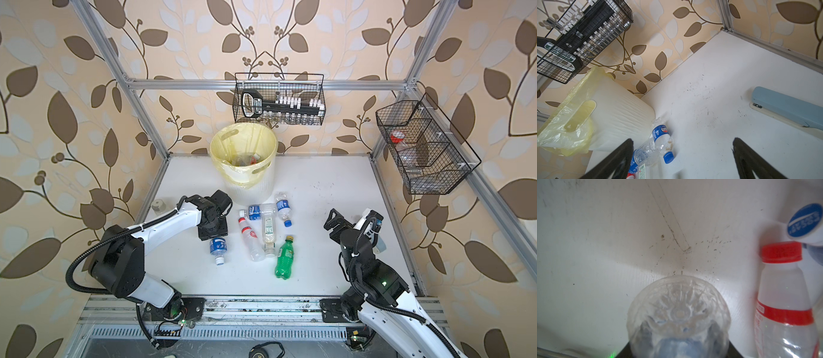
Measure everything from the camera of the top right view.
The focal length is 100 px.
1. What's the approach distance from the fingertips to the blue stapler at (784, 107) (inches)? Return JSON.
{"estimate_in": 4.1}
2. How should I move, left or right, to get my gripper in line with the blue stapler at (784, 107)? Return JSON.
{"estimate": "right"}
